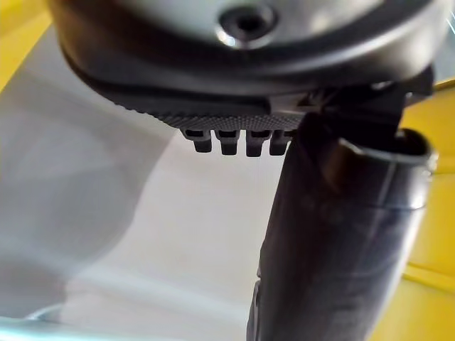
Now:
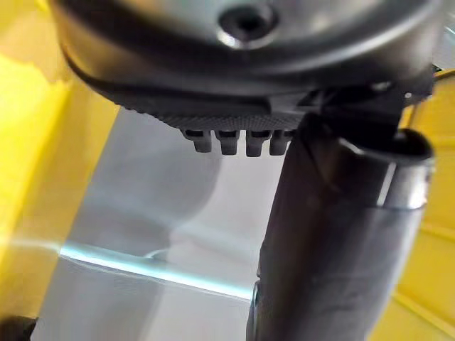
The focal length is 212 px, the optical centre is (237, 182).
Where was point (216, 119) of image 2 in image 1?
on the gripper
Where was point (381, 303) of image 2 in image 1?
on the gripper
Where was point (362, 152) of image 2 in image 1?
on the gripper
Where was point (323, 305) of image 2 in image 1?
on the gripper
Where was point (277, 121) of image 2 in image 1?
on the gripper
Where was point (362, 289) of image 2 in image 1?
on the gripper
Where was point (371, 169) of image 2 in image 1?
on the gripper
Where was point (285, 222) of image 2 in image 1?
on the gripper
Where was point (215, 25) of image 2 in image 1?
moved
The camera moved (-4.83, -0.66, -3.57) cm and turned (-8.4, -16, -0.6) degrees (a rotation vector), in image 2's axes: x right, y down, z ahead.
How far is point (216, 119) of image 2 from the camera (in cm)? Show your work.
In image 1: it moves with the camera, so can't triangulate
Estimated depth ~ 6.8 cm
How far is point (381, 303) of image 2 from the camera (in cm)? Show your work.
In image 1: it moves with the camera, so can't triangulate
Estimated depth ~ 5.7 cm
